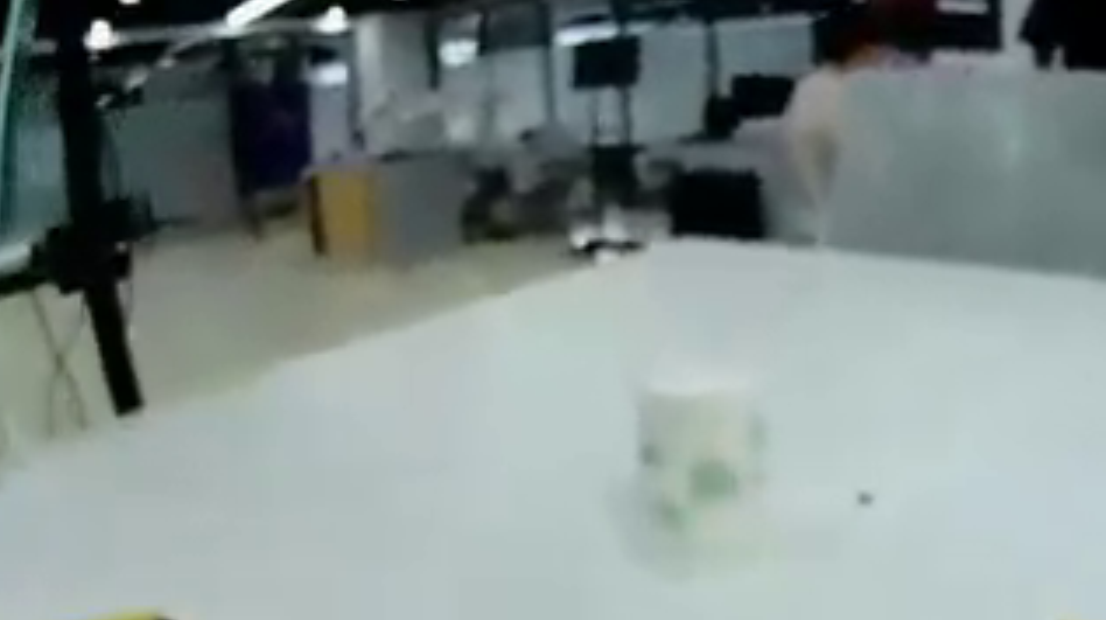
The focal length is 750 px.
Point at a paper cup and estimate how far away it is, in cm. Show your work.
Location: (698, 422)
Edge pixels: (701, 376), (701, 541)
Size in the image = 541 - 376 = 165 px
Real size ≈ 6.9 cm
Distance = focal length × real size / size in the image = 750 × 6.9 / 165 = 31.4 cm
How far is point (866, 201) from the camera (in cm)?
95.5
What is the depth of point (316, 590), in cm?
30.1
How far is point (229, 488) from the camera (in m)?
0.396
